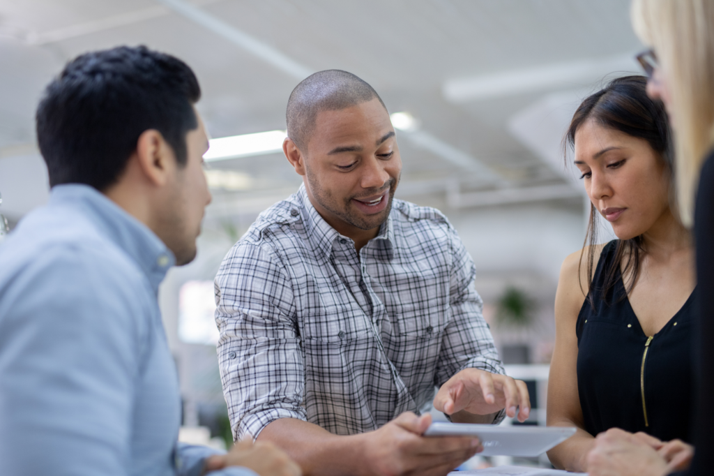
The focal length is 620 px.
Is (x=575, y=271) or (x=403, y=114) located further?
(x=403, y=114)

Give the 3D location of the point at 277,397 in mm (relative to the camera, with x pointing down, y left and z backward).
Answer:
(368, 184, -1433)

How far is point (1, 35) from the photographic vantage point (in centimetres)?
471

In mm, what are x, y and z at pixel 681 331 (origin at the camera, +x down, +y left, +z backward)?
(207, -717, -1371)

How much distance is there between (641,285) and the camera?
1.53 m

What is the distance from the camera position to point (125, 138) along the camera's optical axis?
959mm

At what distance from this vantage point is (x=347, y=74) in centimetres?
181

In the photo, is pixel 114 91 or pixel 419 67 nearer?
pixel 114 91

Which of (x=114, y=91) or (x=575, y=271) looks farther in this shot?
(x=575, y=271)

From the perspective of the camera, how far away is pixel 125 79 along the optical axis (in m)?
0.98

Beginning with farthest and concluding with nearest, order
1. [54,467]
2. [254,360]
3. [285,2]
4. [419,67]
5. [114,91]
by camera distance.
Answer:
[419,67]
[285,2]
[254,360]
[114,91]
[54,467]

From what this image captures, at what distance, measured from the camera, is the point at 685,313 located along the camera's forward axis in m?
1.39

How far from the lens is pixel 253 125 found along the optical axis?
25.1 ft

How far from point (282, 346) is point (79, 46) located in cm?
471

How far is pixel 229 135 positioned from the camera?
7164 millimetres

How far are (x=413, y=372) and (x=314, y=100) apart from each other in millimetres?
815

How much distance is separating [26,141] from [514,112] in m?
5.53

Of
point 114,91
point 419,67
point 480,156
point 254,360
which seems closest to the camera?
point 114,91

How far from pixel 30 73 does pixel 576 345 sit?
553cm

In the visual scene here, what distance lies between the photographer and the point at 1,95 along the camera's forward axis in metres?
6.00

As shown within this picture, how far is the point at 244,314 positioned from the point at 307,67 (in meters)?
4.60

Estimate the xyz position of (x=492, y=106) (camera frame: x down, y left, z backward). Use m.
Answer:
(-1.44, -1.49, -6.80)

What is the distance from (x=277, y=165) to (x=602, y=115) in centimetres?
822
